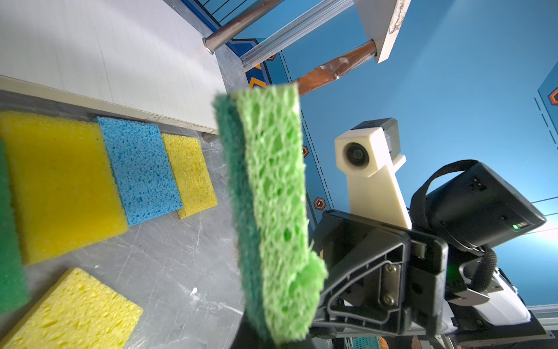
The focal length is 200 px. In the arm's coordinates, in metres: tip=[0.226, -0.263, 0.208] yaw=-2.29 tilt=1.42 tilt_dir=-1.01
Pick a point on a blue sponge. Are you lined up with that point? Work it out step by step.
Blue sponge: pixel (150, 195)
Where the gripper would land if lowered straight down: (68, 323)
Offset right in the image: about 0.010 m
Offset up in the image: about 0.123 m
Image right, in the arm's axes = (cos(yaw), sin(yaw)) = (cos(-2.29), sin(-2.29)) = (-0.659, -0.752)
Image up, in the arm's axes = (-sin(yaw), cos(yaw)) = (0.752, -0.659)
Move = offset right * image right + offset up * image up = 0.010 * (-0.659, -0.752) + 0.123 * (0.752, -0.659) = (0.086, -0.089) m
Goal = tip + move = (0.226, -0.263) + (0.086, -0.089) = (0.312, -0.352) m
Distance to move = sqrt(0.086^2 + (-0.089)^2) = 0.124 m
Lined up (within 0.02 m)? 0.124 >= 0.02, so no
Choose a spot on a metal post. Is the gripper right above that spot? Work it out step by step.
Metal post: pixel (225, 33)
Where the gripper would land if lowered straight down: (68, 323)
Offset right in the image: about -0.048 m (measured parallel to the ground, though from here the point appears right of the landing spot)
Offset up in the image: about 0.406 m
Image right, in the arm's axes = (cos(yaw), sin(yaw)) = (cos(-2.29), sin(-2.29)) = (-0.659, -0.752)
Image up, in the arm's axes = (-sin(yaw), cos(yaw)) = (0.752, -0.659)
Move = offset right * image right + offset up * image up = -0.048 * (-0.659, -0.752) + 0.406 * (0.752, -0.659) = (0.337, -0.231) m
Goal = tip + move = (0.226, -0.263) + (0.337, -0.231) = (0.563, -0.494) m
Distance to move = sqrt(0.337^2 + (-0.231)^2) = 0.409 m
Lined up (within 0.02 m)? 0.409 >= 0.02, so no
